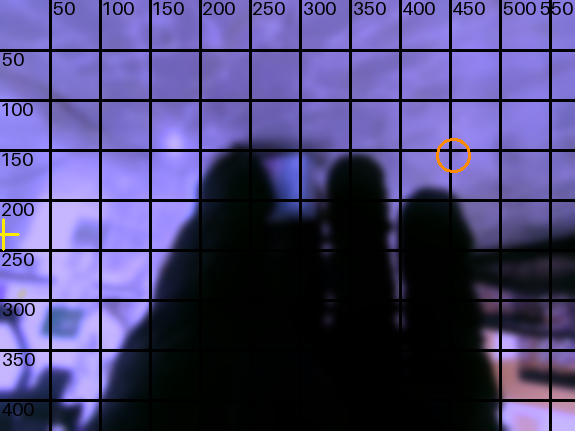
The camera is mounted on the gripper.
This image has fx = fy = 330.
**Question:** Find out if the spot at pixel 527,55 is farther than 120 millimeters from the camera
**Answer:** No

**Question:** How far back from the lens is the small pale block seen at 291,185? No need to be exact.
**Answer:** Roughly 118 millimeters

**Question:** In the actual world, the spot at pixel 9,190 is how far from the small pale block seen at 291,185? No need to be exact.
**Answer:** Roughly 173 millimeters

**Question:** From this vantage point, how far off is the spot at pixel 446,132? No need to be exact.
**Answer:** Roughly 91 millimeters

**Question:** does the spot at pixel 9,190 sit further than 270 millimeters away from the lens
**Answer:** No

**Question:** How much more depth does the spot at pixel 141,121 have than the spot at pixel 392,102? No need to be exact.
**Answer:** Roughly 24 millimeters

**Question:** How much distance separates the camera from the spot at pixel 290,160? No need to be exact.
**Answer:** Roughly 118 millimeters

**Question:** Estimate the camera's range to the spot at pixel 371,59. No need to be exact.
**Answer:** Roughly 70 millimeters

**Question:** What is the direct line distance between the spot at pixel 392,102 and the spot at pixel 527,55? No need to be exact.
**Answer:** Roughly 29 millimeters

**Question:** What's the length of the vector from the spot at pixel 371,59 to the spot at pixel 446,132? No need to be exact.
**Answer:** Roughly 35 millimeters

